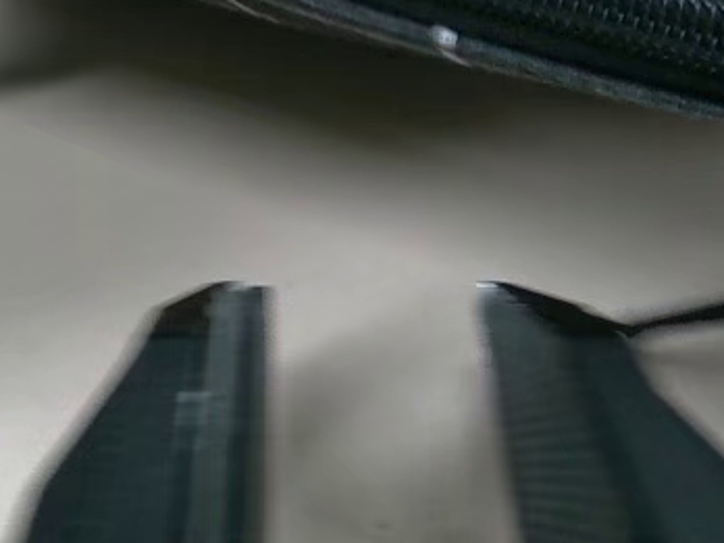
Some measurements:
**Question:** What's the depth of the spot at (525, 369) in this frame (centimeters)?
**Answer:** 8.8 centimeters

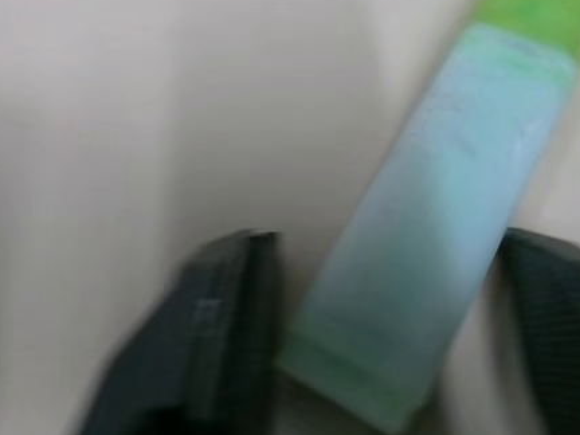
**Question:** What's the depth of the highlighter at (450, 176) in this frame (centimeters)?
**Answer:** 8.6 centimeters

